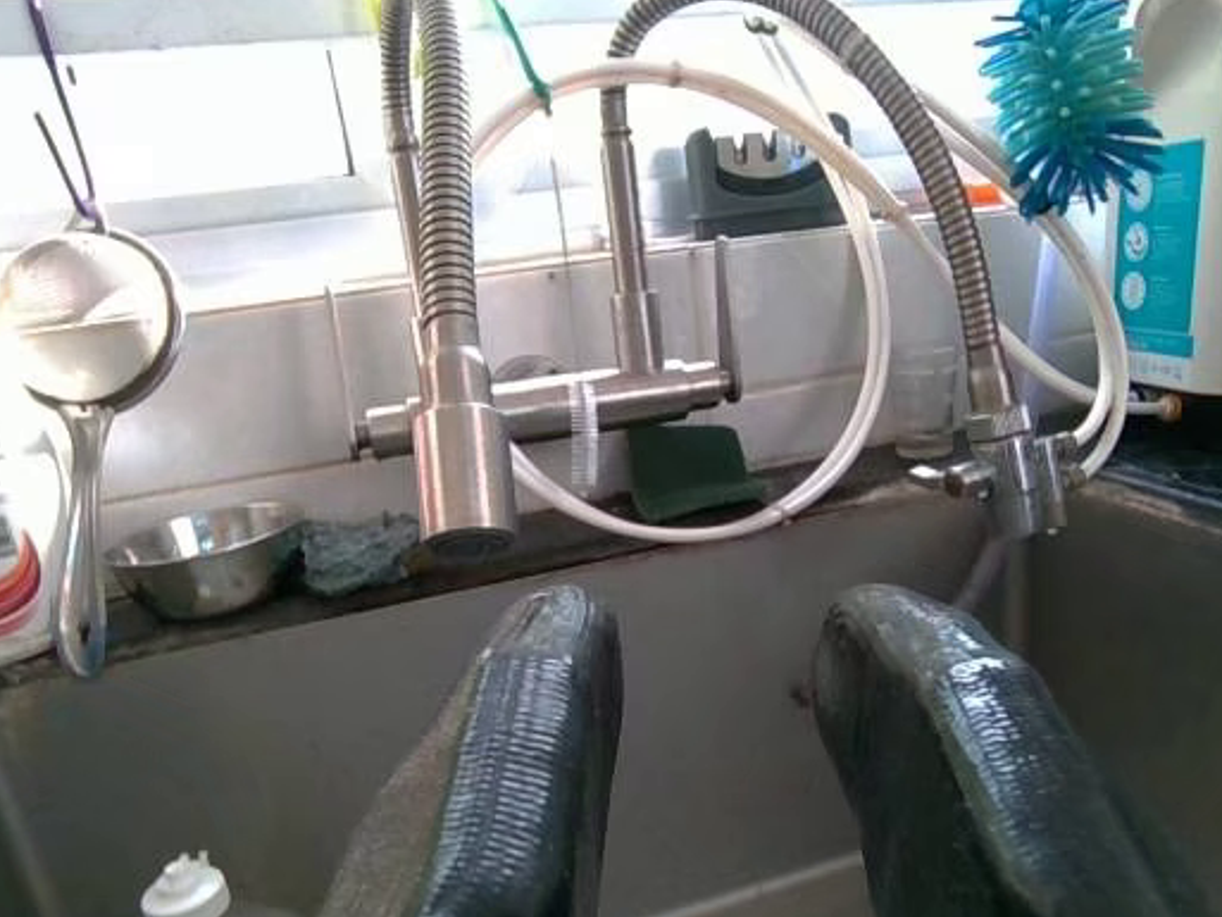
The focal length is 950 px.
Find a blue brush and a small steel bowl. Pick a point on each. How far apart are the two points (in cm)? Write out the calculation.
Blue brush: at (1068, 94), depth ≈ 37.1 cm
Small steel bowl: at (201, 565), depth ≈ 40.7 cm
Difference in the image plane ≈ 40.4 cm
Depth difference = 40.7 - 37.1 = 3.6 cm
Total distance = sqrt(difference in the image plane^2 + depth difference^2) = sqrt(40.4^2 + 3.6^2) = 40.6 cm
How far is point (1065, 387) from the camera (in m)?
0.48
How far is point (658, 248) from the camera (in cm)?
48.3
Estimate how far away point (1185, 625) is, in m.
0.43
